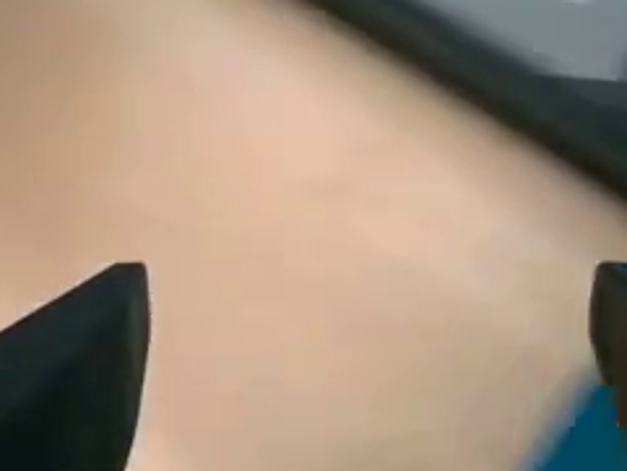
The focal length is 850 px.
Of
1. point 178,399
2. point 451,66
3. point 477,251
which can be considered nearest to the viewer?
point 178,399

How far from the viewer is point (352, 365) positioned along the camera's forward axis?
0.258m

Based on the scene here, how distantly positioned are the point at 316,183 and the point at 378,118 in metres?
0.036

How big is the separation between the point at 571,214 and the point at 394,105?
0.072 meters

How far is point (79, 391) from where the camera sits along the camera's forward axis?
0.081 meters

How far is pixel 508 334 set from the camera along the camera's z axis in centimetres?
26.4

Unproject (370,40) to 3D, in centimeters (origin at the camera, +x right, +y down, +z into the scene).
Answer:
(2.2, -7.5, 31.9)

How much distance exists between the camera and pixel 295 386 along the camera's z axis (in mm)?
255

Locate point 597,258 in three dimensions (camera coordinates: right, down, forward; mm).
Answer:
(91, 7, 276)

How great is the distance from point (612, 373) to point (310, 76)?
22.3 centimetres

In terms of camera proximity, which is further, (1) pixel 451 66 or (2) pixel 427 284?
(1) pixel 451 66

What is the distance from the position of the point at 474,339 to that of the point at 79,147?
149 millimetres

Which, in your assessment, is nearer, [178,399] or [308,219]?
[178,399]

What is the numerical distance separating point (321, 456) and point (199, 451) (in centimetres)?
3.5

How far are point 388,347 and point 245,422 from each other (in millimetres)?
48

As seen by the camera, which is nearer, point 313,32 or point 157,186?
point 157,186

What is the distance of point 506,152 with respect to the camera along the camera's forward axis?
0.295 m

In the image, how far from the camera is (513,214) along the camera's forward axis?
11.17 inches

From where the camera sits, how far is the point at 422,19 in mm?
301

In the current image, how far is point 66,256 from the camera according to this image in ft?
0.900

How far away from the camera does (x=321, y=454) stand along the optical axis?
0.808 feet

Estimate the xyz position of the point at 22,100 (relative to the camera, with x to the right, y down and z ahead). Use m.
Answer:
(-0.108, -0.050, 0.304)

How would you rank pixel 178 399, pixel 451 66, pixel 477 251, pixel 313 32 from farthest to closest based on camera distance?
pixel 313 32, pixel 451 66, pixel 477 251, pixel 178 399
